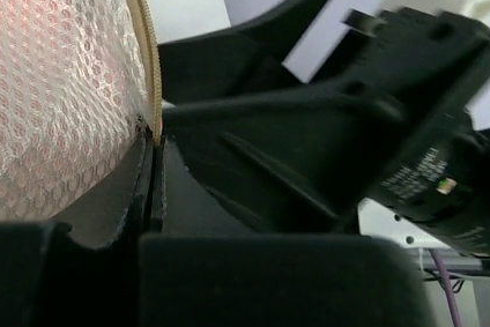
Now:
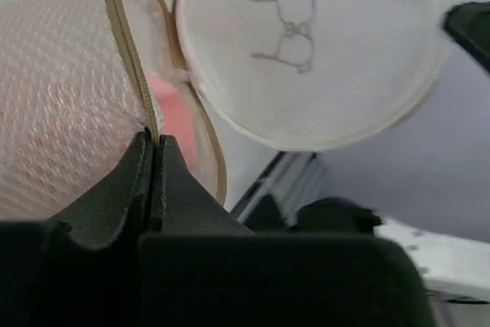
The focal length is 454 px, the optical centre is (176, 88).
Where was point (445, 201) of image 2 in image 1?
hidden
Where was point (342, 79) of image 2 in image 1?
hidden
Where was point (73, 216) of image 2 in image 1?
on the gripper
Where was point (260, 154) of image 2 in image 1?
hidden
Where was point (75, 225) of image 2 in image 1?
on the gripper
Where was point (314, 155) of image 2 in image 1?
hidden
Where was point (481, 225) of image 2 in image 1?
hidden
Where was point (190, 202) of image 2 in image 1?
on the gripper
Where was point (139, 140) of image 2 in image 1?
on the gripper
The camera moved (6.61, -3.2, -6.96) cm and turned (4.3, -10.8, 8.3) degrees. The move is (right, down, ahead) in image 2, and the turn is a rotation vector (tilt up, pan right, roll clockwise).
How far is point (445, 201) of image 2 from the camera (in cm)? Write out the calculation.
Match in image 1: hidden, so can't triangulate
Depth ≈ 67.6 cm
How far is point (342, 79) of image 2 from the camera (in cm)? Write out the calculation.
Match in image 1: hidden, so can't triangulate
Depth ≈ 26.7 cm
